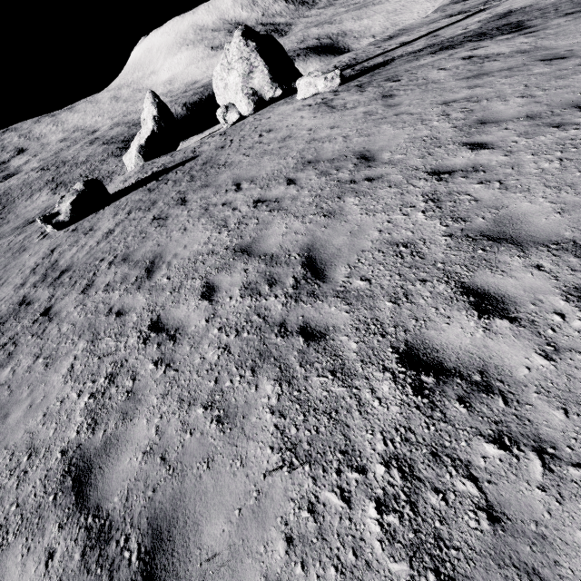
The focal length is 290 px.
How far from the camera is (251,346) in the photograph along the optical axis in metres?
3.89

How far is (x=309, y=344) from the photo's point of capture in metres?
3.60

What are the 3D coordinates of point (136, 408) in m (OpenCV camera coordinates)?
(-1.99, 1.52, 3.76)

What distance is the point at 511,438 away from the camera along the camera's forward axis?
2268 mm

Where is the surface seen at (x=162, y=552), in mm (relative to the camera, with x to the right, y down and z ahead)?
(-1098, 2254, 2500)

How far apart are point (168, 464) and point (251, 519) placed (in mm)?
1131

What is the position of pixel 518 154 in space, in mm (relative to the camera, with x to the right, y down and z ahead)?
(3899, -2318, 4961)

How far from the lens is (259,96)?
2406 cm

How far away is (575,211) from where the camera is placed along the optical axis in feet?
12.0

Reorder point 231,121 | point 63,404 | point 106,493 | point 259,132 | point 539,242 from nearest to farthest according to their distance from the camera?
point 106,493, point 539,242, point 63,404, point 259,132, point 231,121

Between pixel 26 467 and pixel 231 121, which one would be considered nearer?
pixel 26 467

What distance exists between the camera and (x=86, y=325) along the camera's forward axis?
230 inches

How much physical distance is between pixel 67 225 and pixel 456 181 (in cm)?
1589

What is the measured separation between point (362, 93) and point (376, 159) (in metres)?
8.23

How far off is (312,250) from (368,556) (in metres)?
3.94

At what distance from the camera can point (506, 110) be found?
6.33m

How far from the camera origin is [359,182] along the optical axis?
630 cm

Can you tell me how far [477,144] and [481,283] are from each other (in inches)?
153

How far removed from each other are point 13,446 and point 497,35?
63.2 ft

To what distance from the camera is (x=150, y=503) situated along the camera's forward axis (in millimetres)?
2834

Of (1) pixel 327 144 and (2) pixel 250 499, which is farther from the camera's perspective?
(1) pixel 327 144

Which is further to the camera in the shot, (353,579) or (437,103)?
(437,103)

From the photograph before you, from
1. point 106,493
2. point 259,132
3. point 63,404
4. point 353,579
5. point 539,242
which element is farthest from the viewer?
point 259,132
